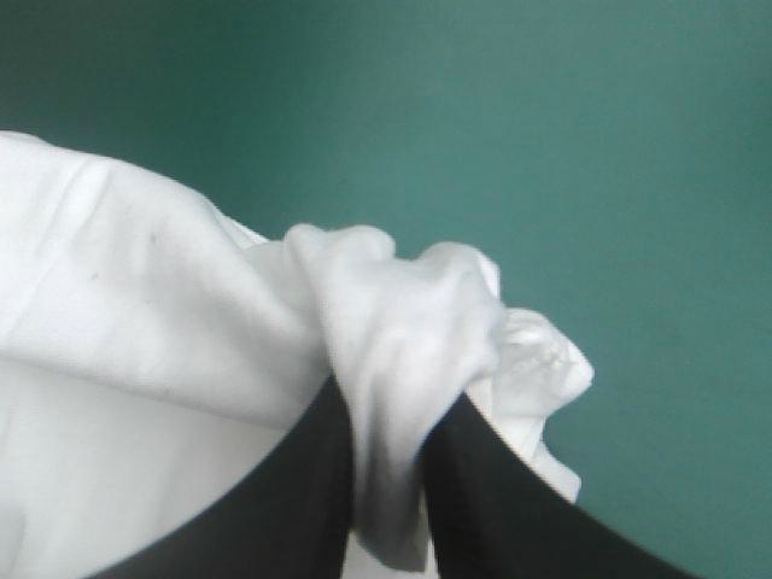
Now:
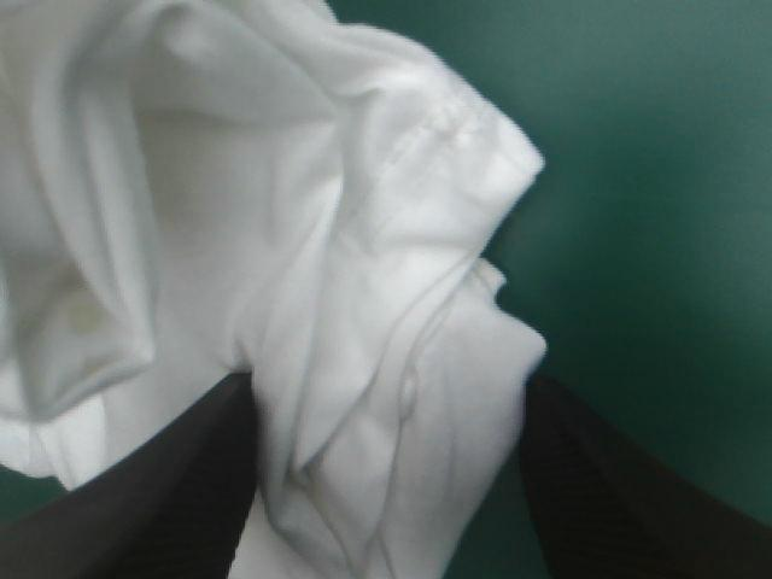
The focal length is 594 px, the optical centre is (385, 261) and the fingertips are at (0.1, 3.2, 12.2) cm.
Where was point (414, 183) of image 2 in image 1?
[518, 385]
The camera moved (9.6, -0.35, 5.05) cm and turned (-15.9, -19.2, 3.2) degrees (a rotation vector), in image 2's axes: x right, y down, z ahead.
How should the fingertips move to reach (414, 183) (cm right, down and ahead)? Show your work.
In image 1: (518, 385)
Lens distortion: small
With the camera's turn undone = (518, 385) rotated by (15.9, 19.2, -3.2) degrees = (753, 208)
Disparity in x = 753 - 414 = 339 px
Pixels from centre = 753 - 385 = 368 px
Depth = (focal length × move right - pixels from centre × move ahead) / disparity = (594 × 9.6 - 368 × 5.05) / 339 = (5702.4 - 1858.4) / 339 = 3844 / 339 = 11.3 cm
Right of the camera = (x - centre x) × depth / focal length = (414 - 385) × 11.3 / 594 = 0.6 cm
Down from the camera = (y - centre y) × depth / focal length = (183 - 261) × 11.3 / 594 = -1.5 cm
From the fingertips = (right, down, depth) - fingertips = (0.6, -1.5, 11.3) - (0.1, 3.2, 12.2) = (0.5, -4.7, -0.9) cm
Between the fingers? no
